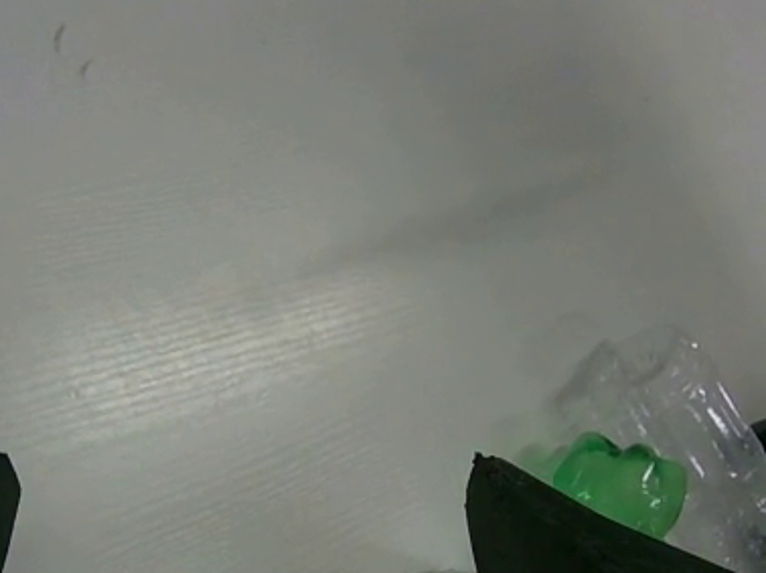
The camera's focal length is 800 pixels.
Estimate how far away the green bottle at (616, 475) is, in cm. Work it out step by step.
Actual size ~ 6.2 cm
Opposite edges: (567, 451), (681, 508)
Apparent size = sqrt((681 - 567)**2 + (508 - 451)**2) = 127 px
Depth = focal length * actual size / apparent size = 800 * 6.2 / 127 = 39.1 cm
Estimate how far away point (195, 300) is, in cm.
36.0
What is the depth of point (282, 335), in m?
0.376
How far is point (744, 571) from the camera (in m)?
0.495
